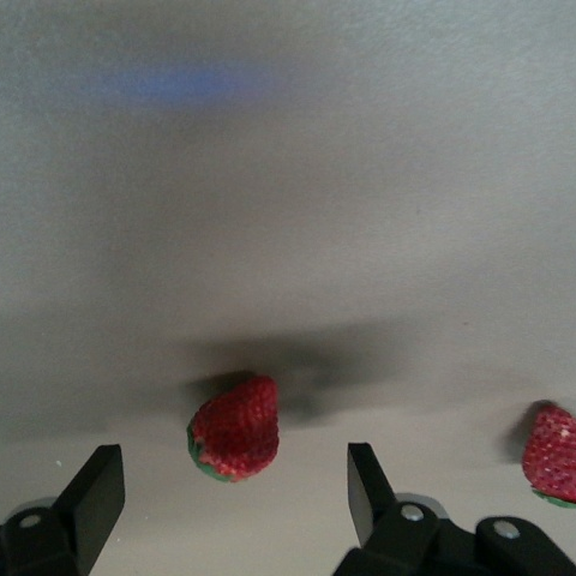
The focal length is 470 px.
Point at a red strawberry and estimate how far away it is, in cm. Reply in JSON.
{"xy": [235, 427], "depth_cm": 15.5}
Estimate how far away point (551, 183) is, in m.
0.13
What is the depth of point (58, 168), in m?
0.13
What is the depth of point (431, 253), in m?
0.14
